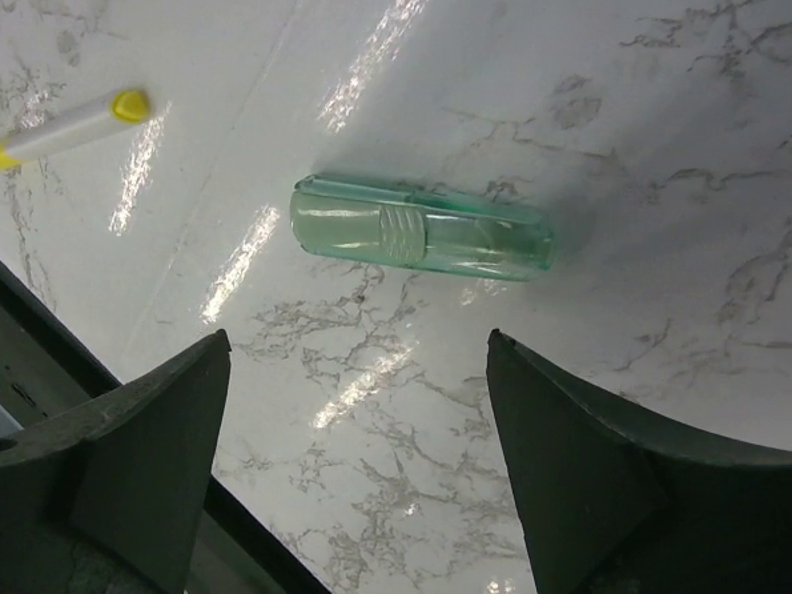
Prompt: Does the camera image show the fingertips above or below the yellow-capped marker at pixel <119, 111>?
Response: Below

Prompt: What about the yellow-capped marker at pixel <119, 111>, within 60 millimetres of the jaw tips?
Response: No

